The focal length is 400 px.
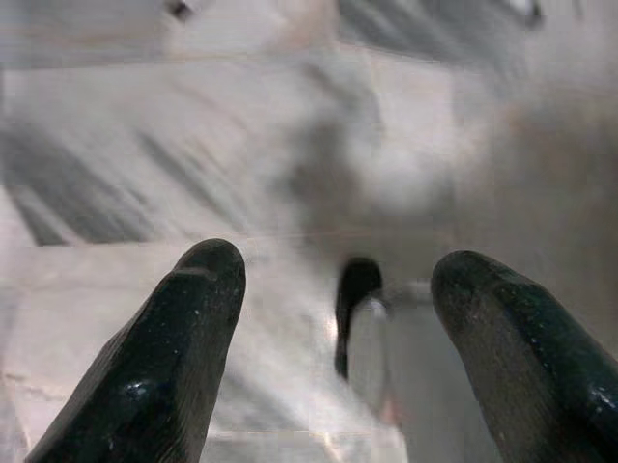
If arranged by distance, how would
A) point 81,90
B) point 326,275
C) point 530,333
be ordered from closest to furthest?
1. point 530,333
2. point 326,275
3. point 81,90

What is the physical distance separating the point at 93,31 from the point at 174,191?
408mm

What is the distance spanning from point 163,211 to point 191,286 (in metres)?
0.634

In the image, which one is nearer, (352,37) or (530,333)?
(530,333)

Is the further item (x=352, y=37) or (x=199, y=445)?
(x=352, y=37)

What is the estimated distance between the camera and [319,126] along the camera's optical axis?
66.2cm

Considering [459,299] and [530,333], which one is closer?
[530,333]

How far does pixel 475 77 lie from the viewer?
0.661m

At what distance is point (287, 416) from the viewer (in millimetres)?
641

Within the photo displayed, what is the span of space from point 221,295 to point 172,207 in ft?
2.052

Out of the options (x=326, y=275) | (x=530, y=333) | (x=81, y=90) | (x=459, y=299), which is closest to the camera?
(x=530, y=333)

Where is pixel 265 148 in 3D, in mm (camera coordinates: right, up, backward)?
(-79, 135, -662)

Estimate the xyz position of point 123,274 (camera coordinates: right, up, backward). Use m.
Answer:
(-0.316, -0.076, -0.659)

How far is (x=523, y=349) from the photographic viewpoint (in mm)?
64

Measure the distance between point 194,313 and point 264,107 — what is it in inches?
25.30

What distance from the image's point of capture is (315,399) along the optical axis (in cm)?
63.8

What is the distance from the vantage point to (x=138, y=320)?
0.214 feet

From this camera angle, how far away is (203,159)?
2.182 ft

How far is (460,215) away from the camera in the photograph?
2.131ft

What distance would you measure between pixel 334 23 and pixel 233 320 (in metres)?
0.691

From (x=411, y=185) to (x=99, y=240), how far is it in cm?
52.9

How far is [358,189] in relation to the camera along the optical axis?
65.5 cm

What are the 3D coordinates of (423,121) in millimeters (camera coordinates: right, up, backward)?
(184, 179, -657)
